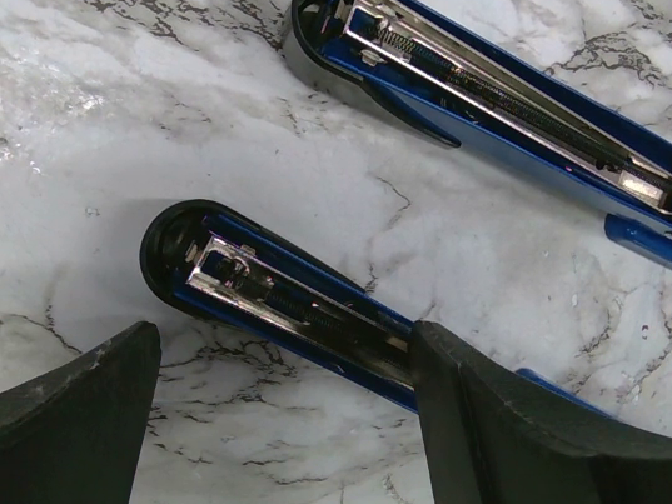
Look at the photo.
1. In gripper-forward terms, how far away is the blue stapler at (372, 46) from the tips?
roughly 4.2 cm
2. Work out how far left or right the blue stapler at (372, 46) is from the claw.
right 2.2 cm
